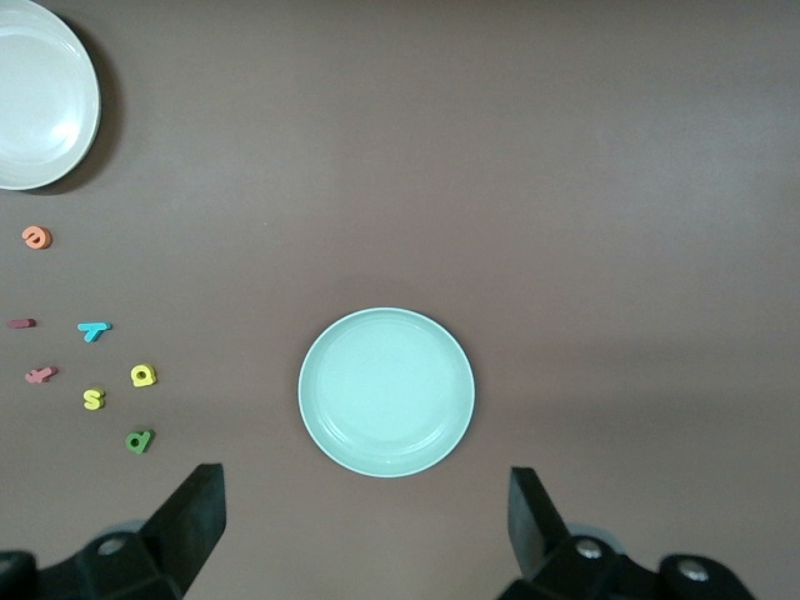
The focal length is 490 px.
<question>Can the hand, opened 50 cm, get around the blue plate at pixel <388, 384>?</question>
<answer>yes</answer>
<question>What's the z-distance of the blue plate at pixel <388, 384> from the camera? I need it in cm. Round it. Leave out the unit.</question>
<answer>56</answer>
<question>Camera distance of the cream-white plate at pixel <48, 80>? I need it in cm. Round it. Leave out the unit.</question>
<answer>53</answer>
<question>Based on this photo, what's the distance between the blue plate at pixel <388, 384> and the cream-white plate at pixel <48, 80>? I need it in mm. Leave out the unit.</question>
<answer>507</answer>
